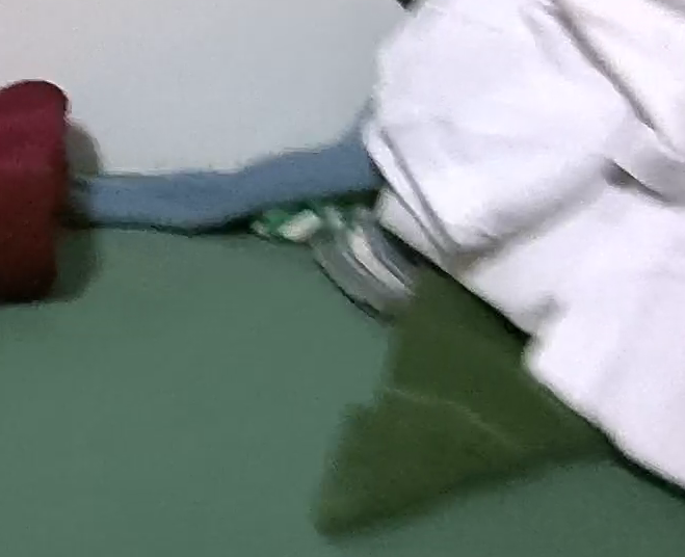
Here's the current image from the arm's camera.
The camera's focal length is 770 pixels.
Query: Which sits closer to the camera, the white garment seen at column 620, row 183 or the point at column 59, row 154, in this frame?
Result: Looking at the white garment seen at column 620, row 183 and the point at column 59, row 154, what sits nearer the lens is the white garment seen at column 620, row 183.
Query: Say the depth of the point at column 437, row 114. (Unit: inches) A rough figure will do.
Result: From where the picture was taken, the point at column 437, row 114 is about 14 inches away.
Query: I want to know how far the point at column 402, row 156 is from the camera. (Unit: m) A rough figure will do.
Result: Looking through the camera, the point at column 402, row 156 is about 0.38 metres away.
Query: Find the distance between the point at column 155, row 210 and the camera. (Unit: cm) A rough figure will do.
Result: The z-distance from the camera to the point at column 155, row 210 is 44 centimetres.
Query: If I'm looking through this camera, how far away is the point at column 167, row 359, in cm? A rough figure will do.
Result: The estimated depth of the point at column 167, row 359 from the camera is 32 centimetres.
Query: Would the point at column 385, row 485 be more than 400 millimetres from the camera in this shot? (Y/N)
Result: N
